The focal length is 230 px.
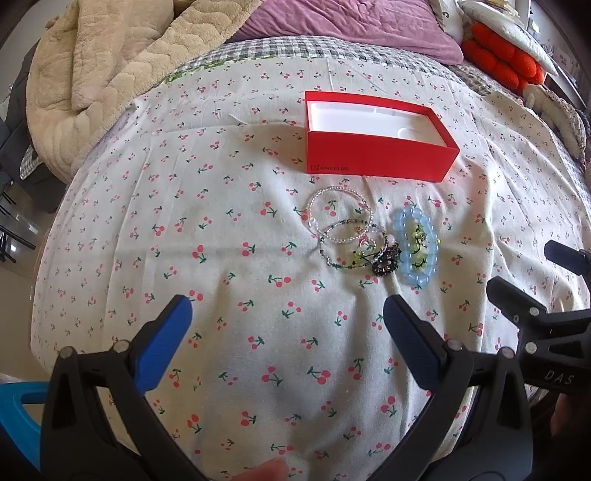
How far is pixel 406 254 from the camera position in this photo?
19.2cm

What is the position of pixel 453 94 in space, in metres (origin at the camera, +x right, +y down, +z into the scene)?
(0.370, -0.306, 0.326)

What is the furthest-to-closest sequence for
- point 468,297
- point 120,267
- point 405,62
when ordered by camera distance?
point 405,62 > point 120,267 > point 468,297

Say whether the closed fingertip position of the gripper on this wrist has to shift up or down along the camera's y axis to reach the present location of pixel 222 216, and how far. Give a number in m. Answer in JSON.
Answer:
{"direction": "up", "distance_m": 0.051}

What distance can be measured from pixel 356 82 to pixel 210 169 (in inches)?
12.35

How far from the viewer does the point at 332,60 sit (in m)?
0.335

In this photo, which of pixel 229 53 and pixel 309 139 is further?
pixel 229 53

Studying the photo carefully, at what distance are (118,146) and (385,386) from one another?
0.521m

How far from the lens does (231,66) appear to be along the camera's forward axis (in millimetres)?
338

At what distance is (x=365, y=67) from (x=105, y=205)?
51.0cm

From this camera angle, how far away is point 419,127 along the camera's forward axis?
0.233 m

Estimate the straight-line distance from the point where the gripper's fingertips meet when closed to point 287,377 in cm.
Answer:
7.5

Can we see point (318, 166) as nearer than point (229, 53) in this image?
Yes

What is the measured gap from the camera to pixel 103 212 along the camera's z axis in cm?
24.7

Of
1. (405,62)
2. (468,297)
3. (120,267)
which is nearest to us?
(468,297)

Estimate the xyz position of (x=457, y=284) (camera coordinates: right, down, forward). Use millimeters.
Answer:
(167, 50, 171)

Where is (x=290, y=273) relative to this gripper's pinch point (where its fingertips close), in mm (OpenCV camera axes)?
(4, -1, 58)

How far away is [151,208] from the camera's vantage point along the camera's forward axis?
0.233 meters

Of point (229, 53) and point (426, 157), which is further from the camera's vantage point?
point (229, 53)

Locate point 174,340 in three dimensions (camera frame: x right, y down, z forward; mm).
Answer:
(-48, 46, 81)

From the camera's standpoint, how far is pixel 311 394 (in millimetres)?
139

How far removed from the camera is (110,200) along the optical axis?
0.835ft

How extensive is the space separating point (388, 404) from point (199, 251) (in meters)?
0.211

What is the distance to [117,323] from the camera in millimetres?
170

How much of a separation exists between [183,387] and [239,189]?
0.196m

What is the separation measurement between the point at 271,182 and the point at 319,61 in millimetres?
300

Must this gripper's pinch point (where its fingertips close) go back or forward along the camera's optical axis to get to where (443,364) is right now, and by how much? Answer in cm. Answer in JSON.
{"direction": "back", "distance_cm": 7.7}
